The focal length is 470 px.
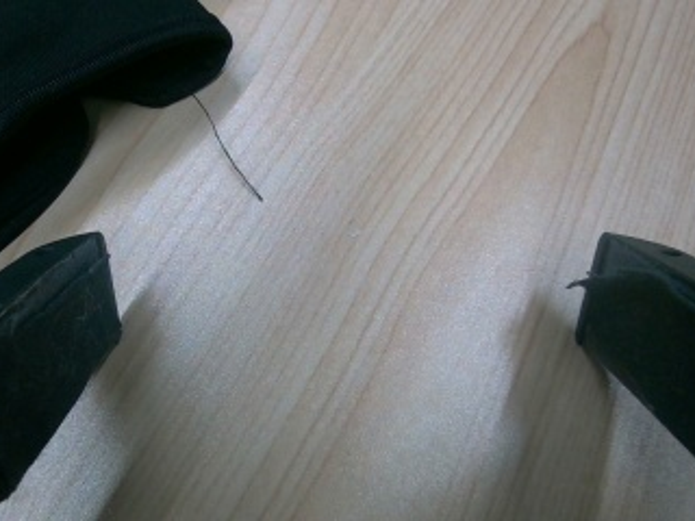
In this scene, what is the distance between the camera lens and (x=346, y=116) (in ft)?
0.387

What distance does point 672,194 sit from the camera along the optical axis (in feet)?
0.382

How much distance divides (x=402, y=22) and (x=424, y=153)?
43mm

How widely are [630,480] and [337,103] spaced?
0.102 meters

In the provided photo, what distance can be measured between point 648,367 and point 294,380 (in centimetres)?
6.0

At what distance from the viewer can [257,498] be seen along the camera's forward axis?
0.085m

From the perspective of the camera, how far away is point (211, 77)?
0.117m

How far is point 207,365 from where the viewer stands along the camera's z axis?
0.093 metres

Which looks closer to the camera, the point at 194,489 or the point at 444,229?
the point at 194,489

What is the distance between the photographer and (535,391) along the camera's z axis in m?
0.097

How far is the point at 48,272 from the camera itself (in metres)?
0.064

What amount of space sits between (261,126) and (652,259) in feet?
0.280

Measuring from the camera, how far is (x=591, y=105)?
0.125m

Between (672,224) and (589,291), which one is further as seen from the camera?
(672,224)

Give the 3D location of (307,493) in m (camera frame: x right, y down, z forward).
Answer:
(-0.007, 0.043, 0.086)

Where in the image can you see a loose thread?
(224, 148)

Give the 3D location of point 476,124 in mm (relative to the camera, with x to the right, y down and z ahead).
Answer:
(32, -34, 120)
